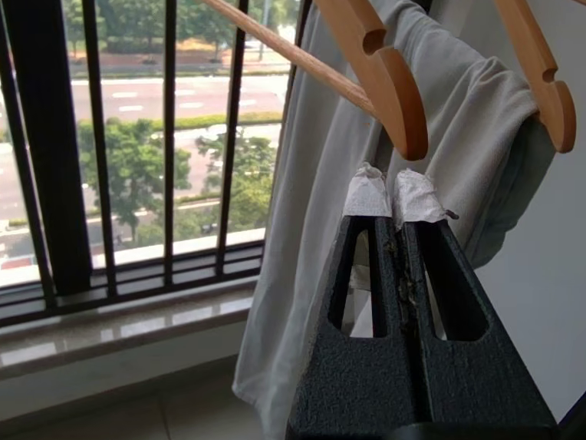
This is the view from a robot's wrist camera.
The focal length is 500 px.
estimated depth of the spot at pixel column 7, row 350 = 112.0 centimetres
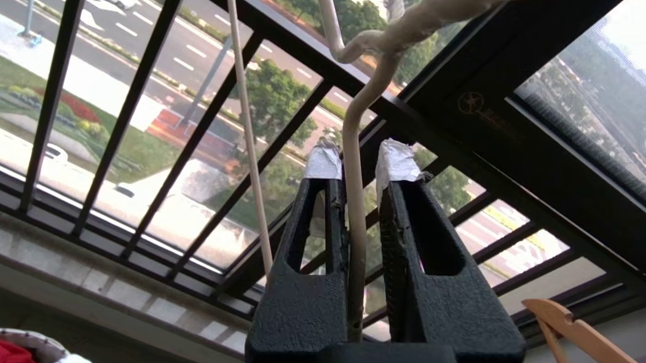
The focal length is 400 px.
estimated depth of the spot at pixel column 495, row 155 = 68.7 centimetres
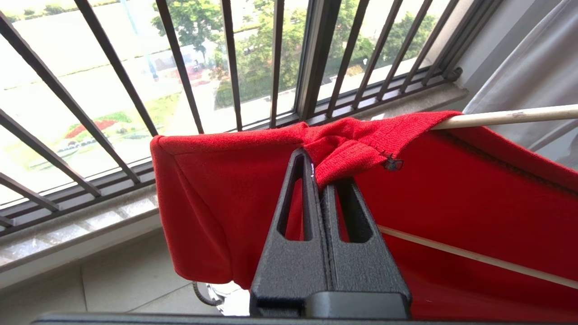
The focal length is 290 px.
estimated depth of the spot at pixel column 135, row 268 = 119.8 centimetres
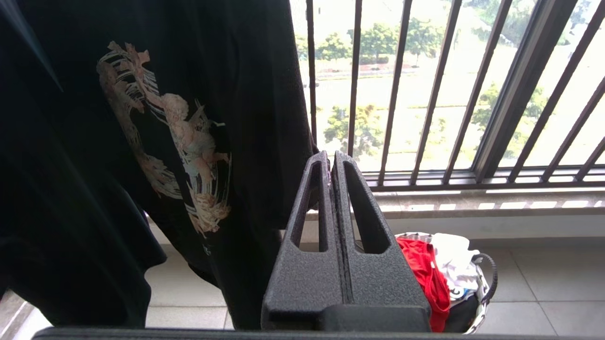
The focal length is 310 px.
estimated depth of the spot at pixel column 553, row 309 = 117.6 centimetres
